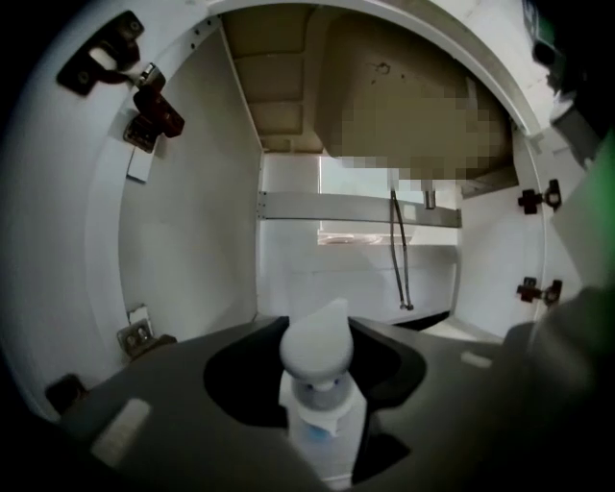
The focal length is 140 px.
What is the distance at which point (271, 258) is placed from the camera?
44.9 cm

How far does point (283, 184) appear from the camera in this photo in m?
0.444

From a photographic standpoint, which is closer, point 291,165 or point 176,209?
point 176,209

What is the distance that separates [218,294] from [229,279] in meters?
0.044

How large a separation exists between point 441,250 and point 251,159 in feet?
2.563

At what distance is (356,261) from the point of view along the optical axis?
18.72 inches

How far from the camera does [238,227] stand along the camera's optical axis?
0.279 m

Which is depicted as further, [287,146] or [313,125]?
[287,146]

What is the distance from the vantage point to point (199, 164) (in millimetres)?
138

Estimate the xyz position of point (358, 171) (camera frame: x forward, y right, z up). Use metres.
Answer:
(0.468, 0.173, 0.263)

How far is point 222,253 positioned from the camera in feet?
0.701

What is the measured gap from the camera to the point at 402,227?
44.5 centimetres

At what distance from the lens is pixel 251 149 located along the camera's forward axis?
0.312m

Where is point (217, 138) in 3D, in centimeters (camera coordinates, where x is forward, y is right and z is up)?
(16.5, -13.7, 15.8)

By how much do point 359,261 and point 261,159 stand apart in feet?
1.525

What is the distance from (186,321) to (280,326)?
12.4 centimetres

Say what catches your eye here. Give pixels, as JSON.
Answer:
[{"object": "white bottle", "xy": [322, 423]}]

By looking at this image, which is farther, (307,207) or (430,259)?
(430,259)
